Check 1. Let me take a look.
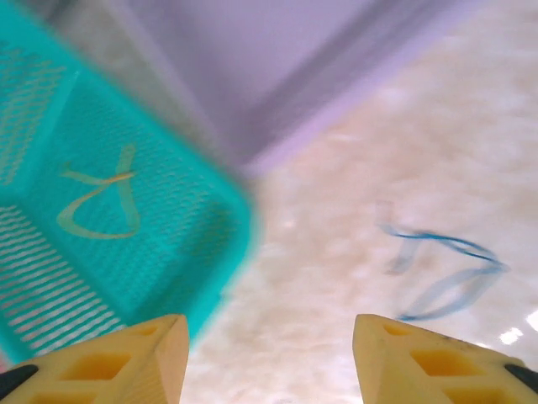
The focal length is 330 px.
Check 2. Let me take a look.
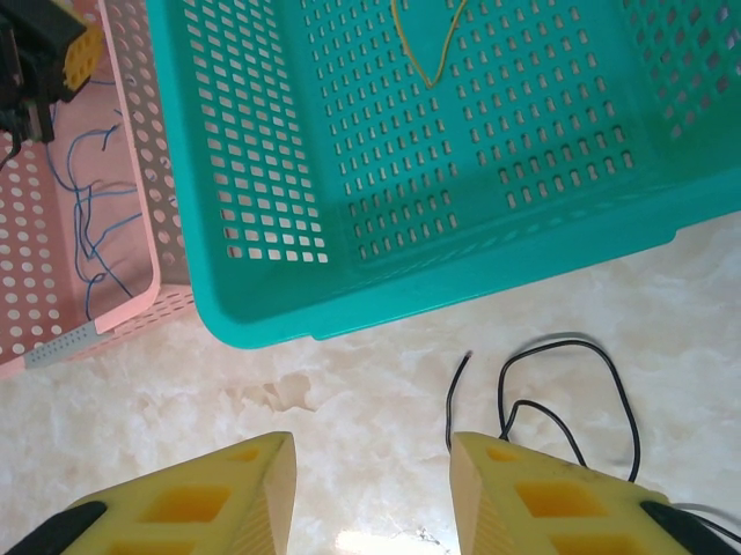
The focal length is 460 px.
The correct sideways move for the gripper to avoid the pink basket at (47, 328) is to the right.
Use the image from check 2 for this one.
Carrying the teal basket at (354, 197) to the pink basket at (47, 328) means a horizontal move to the left in the frame.
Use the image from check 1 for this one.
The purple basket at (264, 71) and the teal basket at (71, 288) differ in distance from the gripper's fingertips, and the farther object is the teal basket.
